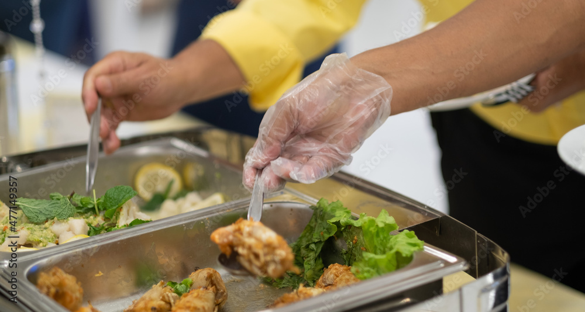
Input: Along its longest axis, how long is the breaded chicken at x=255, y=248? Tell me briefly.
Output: I'd say 8.7cm.
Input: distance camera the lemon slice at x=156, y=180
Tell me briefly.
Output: Maybe 117.9cm.
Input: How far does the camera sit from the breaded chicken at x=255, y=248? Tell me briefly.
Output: 78.2cm from the camera.
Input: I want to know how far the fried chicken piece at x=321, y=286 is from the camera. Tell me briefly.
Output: That's 83.5cm.
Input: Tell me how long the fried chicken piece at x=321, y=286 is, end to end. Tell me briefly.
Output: I'd guess 8.5cm.
